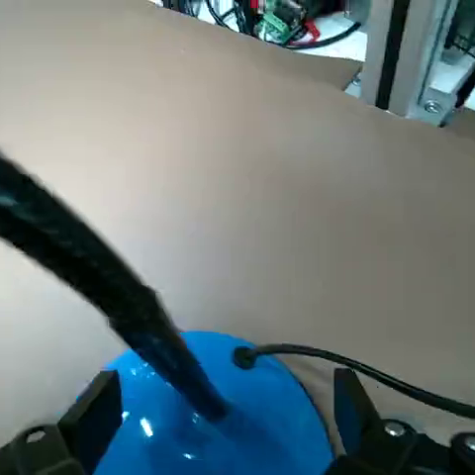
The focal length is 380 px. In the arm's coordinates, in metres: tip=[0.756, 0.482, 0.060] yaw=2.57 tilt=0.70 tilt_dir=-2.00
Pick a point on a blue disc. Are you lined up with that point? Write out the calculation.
Blue disc: pixel (270, 426)
Going straight down, the gripper lands at: (239, 385)
Gap right in the picture ≈ 0.014 m
Gap up in the picture ≈ -0.017 m
Picture right, in the arm's axes = (cos(yaw), sin(yaw)) = (cos(2.57), sin(2.57)) = (-0.841, 0.541)
Picture up, in the arm's axes = (-sin(yaw), cos(yaw)) = (-0.541, -0.841)
Move = gap right * picture right + gap up * picture up = 0.014 * (-0.841, 0.541) + (-0.017) * (-0.541, -0.841) = (-0.003, 0.022) m
Goal = tip + move = (0.756, 0.482) + (-0.003, 0.022) = (0.753, 0.504) m
Distance to move = sqrt((-0.003)^2 + 0.022^2) = 0.022 m
Lined up (within 0.02 m)? 0.022 >= 0.02, so no
